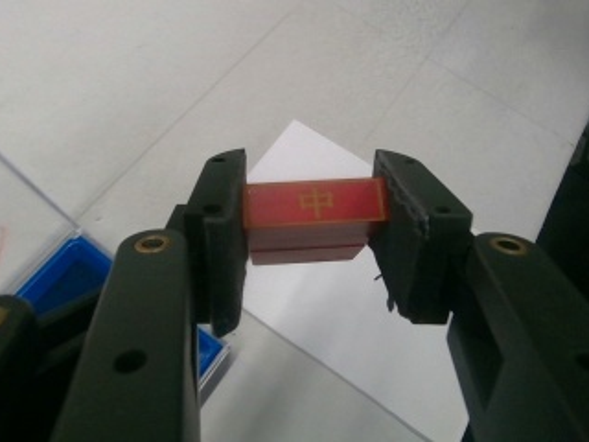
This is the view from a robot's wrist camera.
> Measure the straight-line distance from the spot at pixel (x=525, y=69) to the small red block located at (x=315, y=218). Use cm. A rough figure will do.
About 25 cm
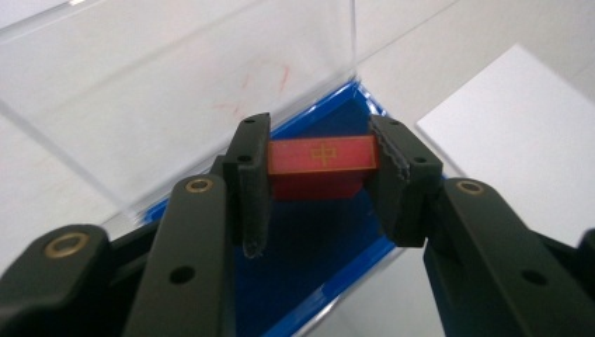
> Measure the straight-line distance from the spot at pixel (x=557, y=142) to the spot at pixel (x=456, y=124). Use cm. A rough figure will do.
About 6 cm
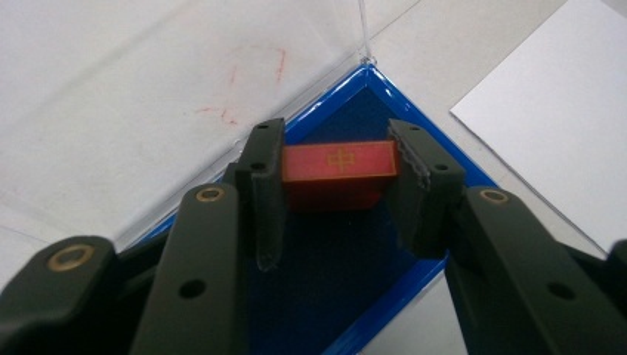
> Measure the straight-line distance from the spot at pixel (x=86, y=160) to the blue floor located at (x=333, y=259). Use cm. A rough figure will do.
About 12 cm
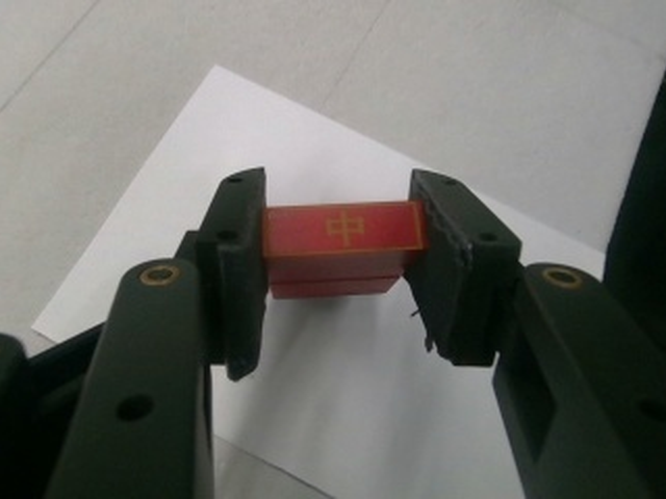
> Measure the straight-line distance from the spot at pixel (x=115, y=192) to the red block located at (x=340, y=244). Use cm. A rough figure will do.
About 8 cm
